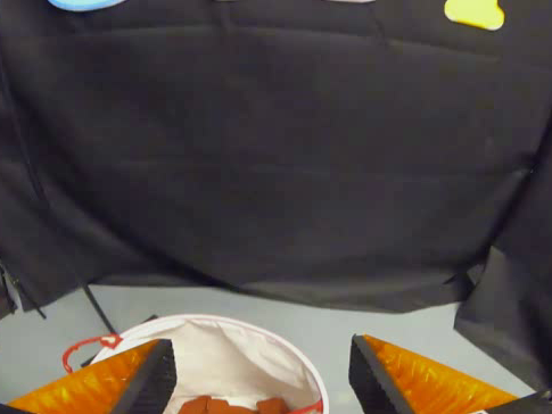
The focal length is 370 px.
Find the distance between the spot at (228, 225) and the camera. It's about 965 mm away.
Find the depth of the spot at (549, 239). It's roughly 863 mm from the lens.
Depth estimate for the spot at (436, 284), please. That's 1234 mm.
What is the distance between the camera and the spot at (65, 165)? Around 844 mm.
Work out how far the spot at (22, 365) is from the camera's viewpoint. I'd say 923 mm.
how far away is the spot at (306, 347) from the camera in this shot It's about 1115 mm away.
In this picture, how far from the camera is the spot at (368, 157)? 816 mm, roughly.
